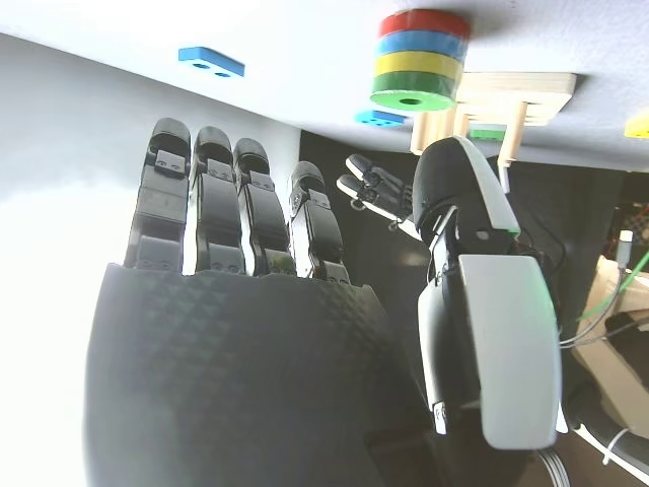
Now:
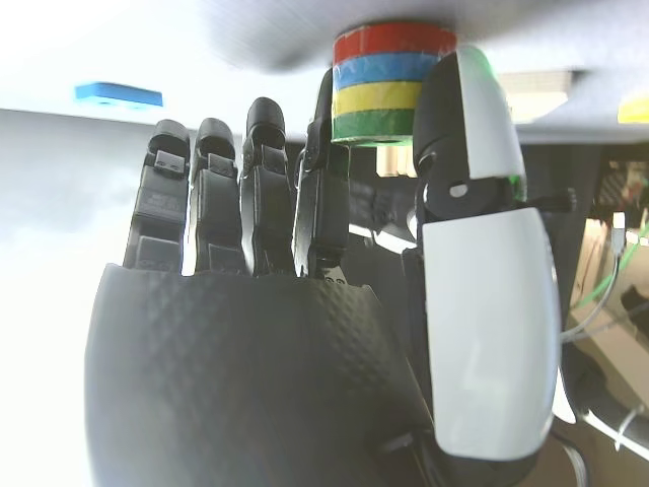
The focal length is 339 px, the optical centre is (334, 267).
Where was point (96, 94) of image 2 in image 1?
[196, 57]
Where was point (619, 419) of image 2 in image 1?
[610, 436]
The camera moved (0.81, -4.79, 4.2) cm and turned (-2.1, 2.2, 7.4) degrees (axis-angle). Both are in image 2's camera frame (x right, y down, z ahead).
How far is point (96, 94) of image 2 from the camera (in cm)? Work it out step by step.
Match in image 1: (196, 57)
Lens distortion: too large to triangulate
Depth by eye ≈ 18.8 cm
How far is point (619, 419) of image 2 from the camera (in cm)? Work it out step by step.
Match in image 1: (610, 436)
Lens distortion: too large to triangulate
Depth by eye ≈ 50.5 cm
